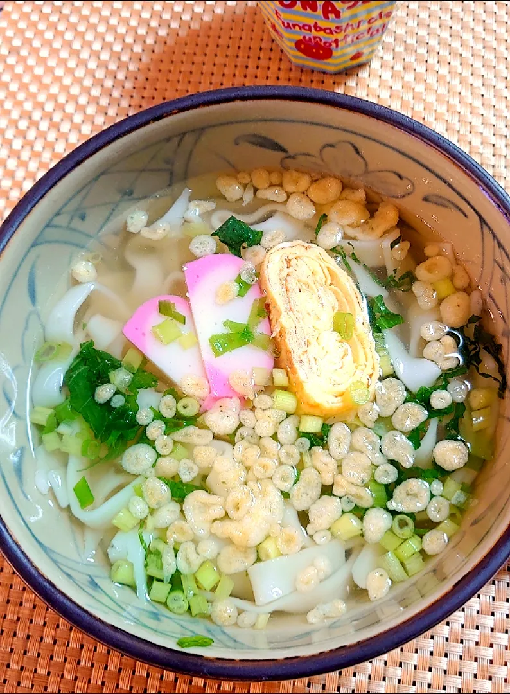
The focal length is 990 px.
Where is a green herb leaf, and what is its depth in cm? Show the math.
Position in the image: (104, 414)
Edges: (82, 344), (124, 447)
Apparent size = √((124 - 82)² + (447 - 344)²) = 111 px
True size ≈ 3.5 cm
Distance from the camera = focal length × true size / apparent size = 990 × 3.5 / 111 = 31.2 cm
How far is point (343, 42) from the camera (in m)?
0.322
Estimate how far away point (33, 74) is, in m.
0.346
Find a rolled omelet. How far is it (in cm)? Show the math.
Position in the image: (313, 329)
Edges: (291, 242), (346, 417)
Apparent size = √((346 - 291)² + (417 - 242)²) = 183 px
True size ≈ 5.8 cm
Distance from the camera = focal length × true size / apparent size = 990 × 5.8 / 183 = 31.4 cm
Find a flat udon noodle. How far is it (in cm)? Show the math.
Position in the image: (303, 599)
Edges: (209, 599), (349, 581)
Apparent size = √((349 - 209)² + (599 - 581)²) = 141 px
True size ≈ 4.2 cm
Distance from the camera = focal length × true size / apparent size = 990 × 4.2 / 141 = 29.5 cm
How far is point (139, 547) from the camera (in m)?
0.297
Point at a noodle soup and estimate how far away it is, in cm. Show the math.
Position in the image: (267, 398)
Edges: (38, 470), (485, 328)
Apparent size = √((485 - 38)² + (470 - 328)²) = 469 px
True size ≈ 14.7 cm
Distance from the camera = focal length × true size / apparent size = 990 × 14.7 / 469 = 31.0 cm
